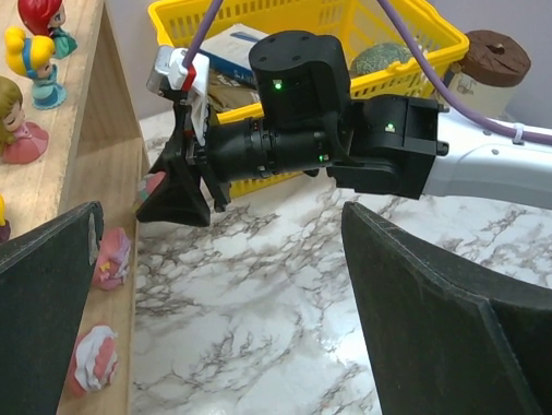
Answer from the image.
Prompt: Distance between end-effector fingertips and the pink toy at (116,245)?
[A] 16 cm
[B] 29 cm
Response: [B] 29 cm

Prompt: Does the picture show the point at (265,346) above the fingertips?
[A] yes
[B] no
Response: [B] no

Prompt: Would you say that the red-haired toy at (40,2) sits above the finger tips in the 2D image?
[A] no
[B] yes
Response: [B] yes

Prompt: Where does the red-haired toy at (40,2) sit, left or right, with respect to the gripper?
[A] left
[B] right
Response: [A] left

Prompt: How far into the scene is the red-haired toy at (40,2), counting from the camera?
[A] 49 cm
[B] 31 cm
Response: [B] 31 cm

